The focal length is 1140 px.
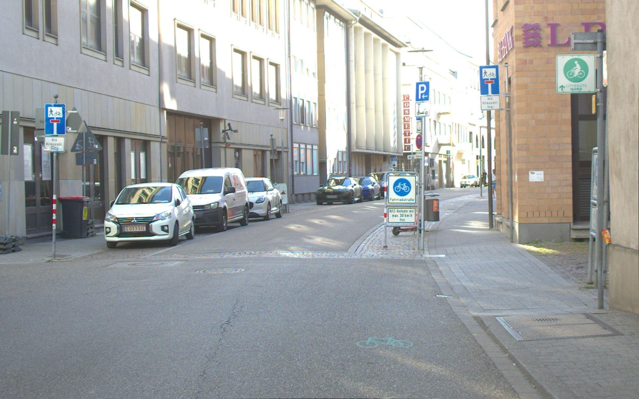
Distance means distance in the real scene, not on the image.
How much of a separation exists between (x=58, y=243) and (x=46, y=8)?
18.7 ft

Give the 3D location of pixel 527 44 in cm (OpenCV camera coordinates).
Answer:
(433, -310, 2351)

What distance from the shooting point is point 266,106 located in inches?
2072

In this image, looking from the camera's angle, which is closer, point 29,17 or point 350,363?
point 350,363

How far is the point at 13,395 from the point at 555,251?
15169mm

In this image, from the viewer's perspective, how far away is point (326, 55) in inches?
2575

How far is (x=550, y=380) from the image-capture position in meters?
8.30

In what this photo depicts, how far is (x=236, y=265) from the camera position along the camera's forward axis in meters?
19.4

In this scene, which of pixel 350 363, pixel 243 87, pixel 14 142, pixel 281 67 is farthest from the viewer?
pixel 281 67

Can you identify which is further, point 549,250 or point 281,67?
point 281,67

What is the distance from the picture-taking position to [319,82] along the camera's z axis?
63.4m

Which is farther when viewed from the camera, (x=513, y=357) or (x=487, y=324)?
(x=487, y=324)

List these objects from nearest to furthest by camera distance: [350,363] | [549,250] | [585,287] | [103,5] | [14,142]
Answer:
[350,363], [585,287], [549,250], [14,142], [103,5]

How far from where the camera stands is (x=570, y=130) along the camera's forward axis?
23501 millimetres

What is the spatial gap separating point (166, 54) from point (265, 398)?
31.8 meters

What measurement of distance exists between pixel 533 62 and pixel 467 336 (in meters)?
13.6

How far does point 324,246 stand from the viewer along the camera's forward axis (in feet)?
80.4

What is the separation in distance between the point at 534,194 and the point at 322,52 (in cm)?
4160

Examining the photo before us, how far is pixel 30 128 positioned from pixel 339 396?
777 inches

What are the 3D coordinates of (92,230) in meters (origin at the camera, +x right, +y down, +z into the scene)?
(-5.69, 0.88, 28.83)

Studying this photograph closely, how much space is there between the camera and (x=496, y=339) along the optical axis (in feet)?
35.1

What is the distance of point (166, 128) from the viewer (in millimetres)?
38549

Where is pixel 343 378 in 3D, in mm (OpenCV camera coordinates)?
(196, 1377, 8621)
